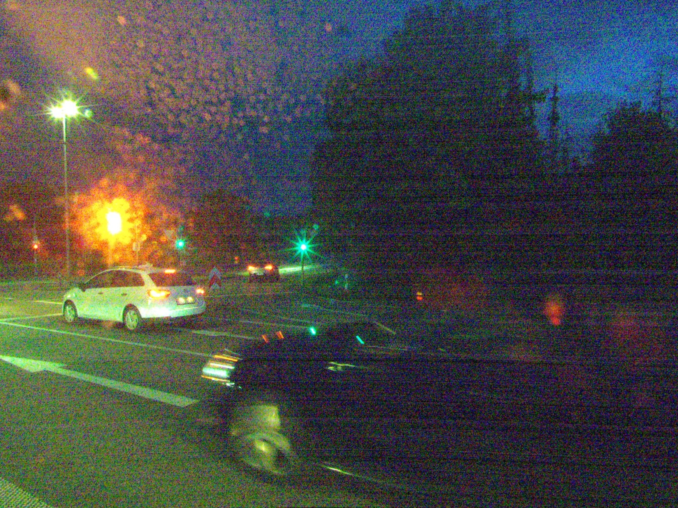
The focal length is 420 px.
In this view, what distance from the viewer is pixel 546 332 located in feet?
11.5

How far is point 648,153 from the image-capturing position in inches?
691

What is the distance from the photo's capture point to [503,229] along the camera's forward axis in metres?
17.0

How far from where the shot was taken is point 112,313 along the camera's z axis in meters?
9.29

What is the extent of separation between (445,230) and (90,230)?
36594 mm

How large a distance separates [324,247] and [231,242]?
33072 mm

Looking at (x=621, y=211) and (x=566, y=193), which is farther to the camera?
(x=566, y=193)

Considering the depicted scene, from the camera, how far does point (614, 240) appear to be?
54.1 feet

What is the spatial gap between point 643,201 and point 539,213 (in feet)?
11.7

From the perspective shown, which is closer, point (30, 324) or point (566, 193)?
point (30, 324)

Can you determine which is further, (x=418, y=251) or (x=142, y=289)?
(x=418, y=251)

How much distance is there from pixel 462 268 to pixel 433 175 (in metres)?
4.13

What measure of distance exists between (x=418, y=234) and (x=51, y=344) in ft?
52.8

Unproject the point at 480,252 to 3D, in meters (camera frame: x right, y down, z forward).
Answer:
(6.24, -0.08, 18.84)

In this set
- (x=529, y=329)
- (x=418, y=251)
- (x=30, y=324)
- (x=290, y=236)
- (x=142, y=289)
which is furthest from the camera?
(x=290, y=236)

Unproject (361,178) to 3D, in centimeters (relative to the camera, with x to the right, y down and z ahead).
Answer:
(131, -437, 2502)

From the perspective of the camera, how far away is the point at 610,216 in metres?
15.7

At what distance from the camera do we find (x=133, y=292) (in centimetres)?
899

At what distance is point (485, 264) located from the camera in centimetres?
1791

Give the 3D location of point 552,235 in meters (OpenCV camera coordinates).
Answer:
(8.19, -0.68, 16.52)

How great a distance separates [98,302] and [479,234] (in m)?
14.4

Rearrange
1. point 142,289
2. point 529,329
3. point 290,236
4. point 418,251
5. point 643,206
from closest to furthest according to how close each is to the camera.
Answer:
point 529,329 < point 142,289 < point 643,206 < point 418,251 < point 290,236

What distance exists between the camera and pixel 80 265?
4269 cm
